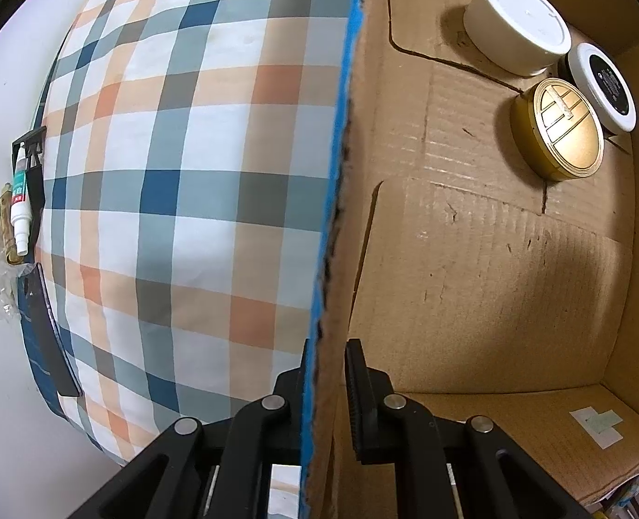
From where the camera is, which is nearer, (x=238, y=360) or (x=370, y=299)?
(x=370, y=299)

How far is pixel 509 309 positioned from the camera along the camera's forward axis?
144mm

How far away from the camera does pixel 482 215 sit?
0.14 metres

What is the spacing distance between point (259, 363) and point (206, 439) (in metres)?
0.11

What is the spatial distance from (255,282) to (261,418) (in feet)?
0.34

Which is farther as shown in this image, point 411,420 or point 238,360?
point 238,360

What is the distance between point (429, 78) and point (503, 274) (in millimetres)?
125

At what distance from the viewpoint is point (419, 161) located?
0.14 m

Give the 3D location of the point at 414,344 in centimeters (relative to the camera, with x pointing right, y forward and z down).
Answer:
(5.4, 15.2, 4.9)

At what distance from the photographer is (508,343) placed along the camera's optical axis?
146 mm

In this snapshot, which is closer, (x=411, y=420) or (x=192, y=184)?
(x=411, y=420)

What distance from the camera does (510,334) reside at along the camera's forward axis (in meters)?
0.14

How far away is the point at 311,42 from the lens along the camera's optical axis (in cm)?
14.4

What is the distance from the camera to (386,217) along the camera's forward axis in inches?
5.71

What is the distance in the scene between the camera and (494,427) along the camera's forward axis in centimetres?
5.6

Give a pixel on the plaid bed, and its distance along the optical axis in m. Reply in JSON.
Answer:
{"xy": [179, 179], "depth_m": 0.162}

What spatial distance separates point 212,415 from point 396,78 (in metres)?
0.26

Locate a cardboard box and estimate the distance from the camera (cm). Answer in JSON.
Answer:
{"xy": [467, 244], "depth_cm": 14.3}

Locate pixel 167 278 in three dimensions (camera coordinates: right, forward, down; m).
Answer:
(-0.101, 0.170, 0.012)
